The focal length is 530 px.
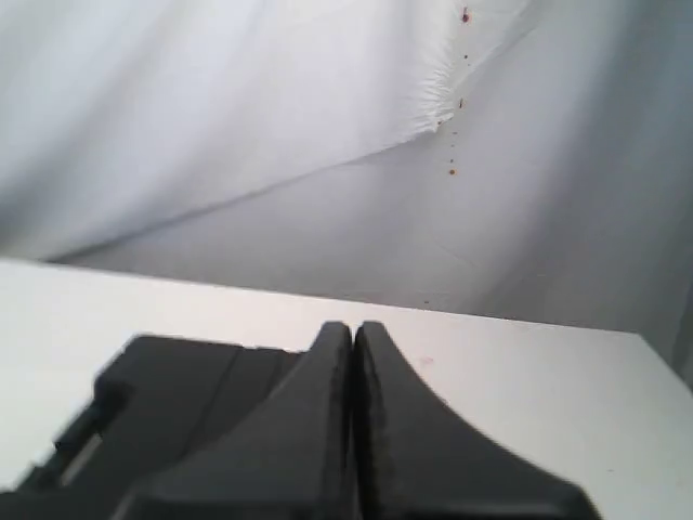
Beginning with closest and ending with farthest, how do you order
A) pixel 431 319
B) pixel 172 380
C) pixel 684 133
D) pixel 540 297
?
1. pixel 172 380
2. pixel 431 319
3. pixel 684 133
4. pixel 540 297

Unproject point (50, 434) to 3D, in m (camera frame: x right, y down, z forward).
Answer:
(-0.240, 0.160, 0.438)

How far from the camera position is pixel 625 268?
97.8 centimetres

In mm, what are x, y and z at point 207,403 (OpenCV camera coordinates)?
(-107, 128, 416)

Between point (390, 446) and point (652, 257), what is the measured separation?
105.3 centimetres

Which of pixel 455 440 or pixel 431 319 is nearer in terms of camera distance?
pixel 455 440

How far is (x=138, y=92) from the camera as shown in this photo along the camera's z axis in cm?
94.5

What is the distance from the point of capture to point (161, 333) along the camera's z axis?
60.9 cm

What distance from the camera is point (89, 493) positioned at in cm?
32.4

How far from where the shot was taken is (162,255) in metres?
1.042

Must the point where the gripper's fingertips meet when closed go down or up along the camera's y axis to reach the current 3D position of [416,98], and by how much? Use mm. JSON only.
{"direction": "up", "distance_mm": 271}

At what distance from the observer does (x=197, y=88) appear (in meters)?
0.936

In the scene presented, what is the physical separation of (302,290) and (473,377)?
1.708ft

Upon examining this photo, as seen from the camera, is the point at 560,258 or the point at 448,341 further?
the point at 560,258

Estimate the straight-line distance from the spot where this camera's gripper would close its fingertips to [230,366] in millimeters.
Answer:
367

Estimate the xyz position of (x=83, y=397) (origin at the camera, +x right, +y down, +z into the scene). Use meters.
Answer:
(-0.237, 0.144, 0.489)

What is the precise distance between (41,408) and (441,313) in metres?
0.466

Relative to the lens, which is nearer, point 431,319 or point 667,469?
point 667,469

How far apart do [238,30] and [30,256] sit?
60.7 cm

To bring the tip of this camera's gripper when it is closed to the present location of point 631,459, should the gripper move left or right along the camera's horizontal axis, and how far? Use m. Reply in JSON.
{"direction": "right", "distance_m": 0.244}

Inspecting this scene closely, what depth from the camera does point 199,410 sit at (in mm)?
409

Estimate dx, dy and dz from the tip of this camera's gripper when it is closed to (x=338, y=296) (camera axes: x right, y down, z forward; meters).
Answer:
(-0.016, 0.079, 0.917)

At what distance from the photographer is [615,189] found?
935 millimetres

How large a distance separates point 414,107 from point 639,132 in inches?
14.88

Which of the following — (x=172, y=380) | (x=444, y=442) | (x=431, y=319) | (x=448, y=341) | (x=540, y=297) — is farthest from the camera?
(x=540, y=297)

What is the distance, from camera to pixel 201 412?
406mm

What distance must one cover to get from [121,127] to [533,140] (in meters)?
0.727
